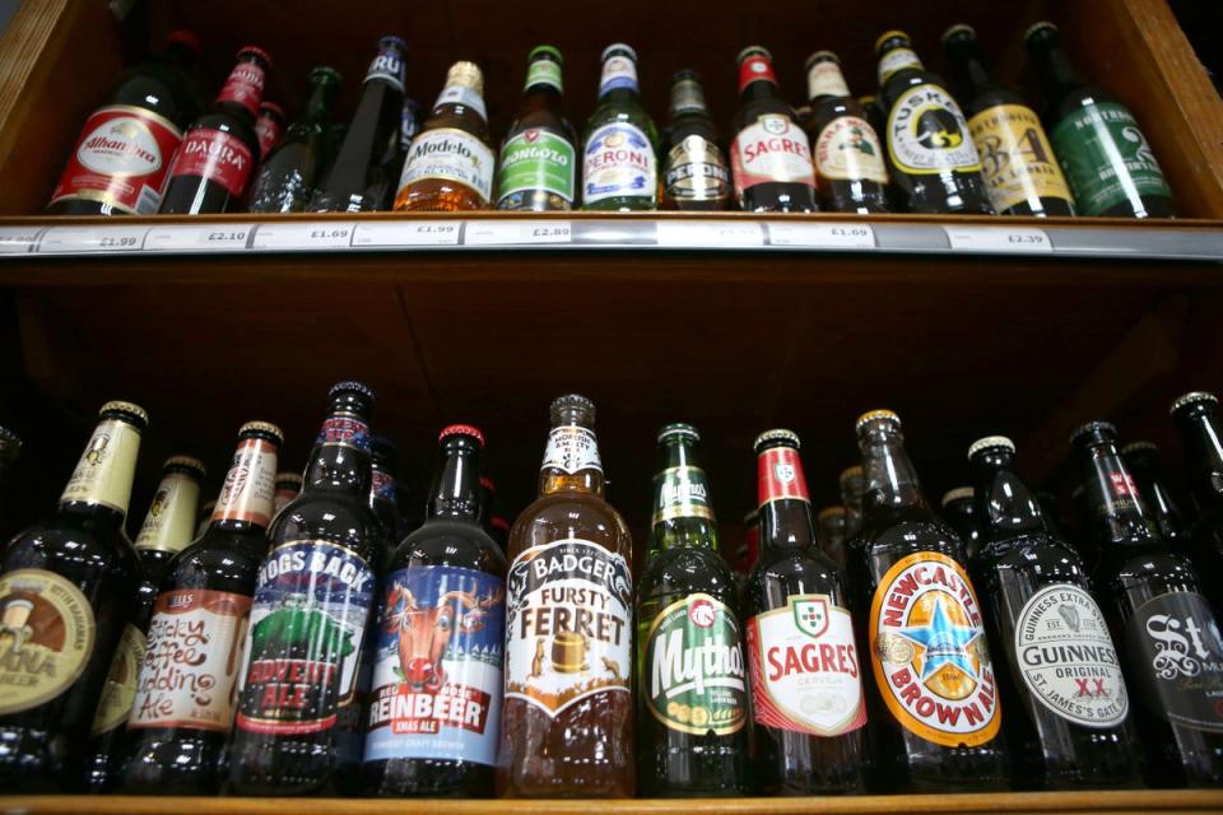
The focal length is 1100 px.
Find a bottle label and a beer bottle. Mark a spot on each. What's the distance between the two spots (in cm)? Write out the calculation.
Bottle label: pixel (438, 667), depth ~ 64.8 cm
Beer bottle: pixel (308, 615), depth ~ 64.6 cm
Gap in the image plane ~ 8.2 cm
Depth gap = 64.8 - 64.6 = 0.2 cm
Total distance = sqrt(gap in the image plane**2 + depth gap**2) = sqrt(8.2**2 + 0.2**2) = 8.2 cm
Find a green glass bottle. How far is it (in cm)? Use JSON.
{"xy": [689, 641], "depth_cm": 68.2}
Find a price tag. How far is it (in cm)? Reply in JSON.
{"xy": [998, 240], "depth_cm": 74.3}
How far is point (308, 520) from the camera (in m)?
0.69
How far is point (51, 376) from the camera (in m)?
0.84
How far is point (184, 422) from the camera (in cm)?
95.8
